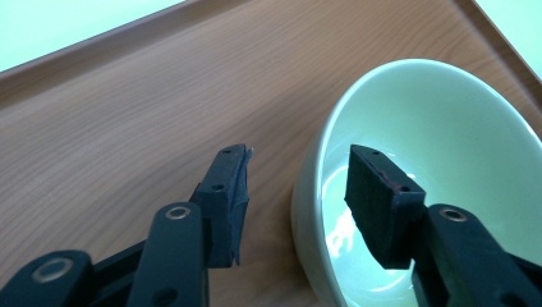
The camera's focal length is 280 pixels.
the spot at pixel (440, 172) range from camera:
15.2 centimetres
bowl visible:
1
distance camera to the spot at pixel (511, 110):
12.1 centimetres
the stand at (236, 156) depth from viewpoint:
Not visible
